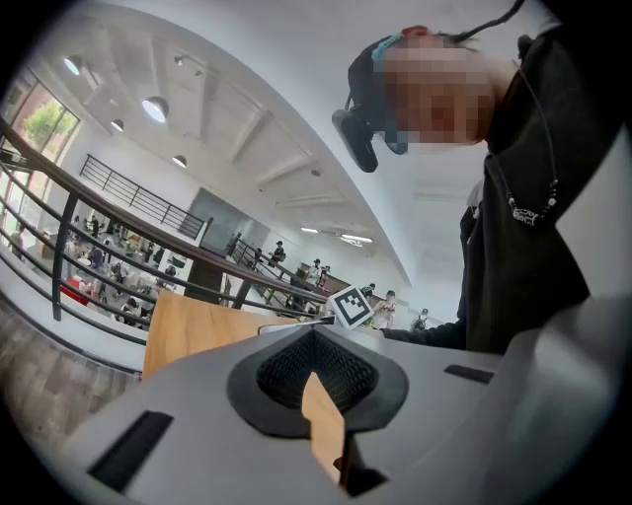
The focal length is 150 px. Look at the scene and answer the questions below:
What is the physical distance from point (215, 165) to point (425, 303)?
6.827m

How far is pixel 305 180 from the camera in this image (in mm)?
3399

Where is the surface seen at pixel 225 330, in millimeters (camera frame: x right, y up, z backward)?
(-376, -329, -539)

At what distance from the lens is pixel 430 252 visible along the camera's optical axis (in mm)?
3246

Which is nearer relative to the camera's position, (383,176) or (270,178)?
(383,176)

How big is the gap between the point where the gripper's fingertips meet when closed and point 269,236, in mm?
5625

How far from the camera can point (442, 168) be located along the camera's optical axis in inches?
58.93

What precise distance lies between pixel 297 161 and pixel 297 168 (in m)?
0.190

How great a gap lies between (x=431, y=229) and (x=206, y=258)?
357.6 centimetres

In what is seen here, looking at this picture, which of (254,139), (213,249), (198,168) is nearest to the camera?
(254,139)

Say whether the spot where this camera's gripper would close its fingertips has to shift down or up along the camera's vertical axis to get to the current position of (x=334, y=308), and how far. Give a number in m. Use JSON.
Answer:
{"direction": "down", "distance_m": 0.037}

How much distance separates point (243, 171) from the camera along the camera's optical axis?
4.121m

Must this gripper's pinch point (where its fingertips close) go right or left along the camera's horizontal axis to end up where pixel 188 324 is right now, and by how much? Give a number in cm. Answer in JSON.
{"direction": "left", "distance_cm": 48.2}

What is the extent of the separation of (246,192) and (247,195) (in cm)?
10.2

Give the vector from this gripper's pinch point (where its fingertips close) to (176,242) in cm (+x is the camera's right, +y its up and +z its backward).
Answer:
(-73.4, 11.4, -51.1)

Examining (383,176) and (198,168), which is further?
(198,168)

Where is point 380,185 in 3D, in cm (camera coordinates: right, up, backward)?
(72.2, 73.9, -146.9)

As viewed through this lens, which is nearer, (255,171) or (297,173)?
(297,173)

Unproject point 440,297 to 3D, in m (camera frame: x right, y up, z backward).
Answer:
(3.019, -1.050, -2.866)

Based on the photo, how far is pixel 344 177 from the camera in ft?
3.714

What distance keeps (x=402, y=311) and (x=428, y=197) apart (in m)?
2.708

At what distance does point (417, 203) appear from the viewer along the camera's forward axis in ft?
7.506

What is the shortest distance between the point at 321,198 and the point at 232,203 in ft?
9.300

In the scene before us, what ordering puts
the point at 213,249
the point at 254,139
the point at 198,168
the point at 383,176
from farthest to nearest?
the point at 213,249 > the point at 198,168 > the point at 254,139 > the point at 383,176

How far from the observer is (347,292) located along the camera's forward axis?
25.8 cm

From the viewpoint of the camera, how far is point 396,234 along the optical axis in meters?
1.960

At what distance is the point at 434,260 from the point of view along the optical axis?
10.635 feet
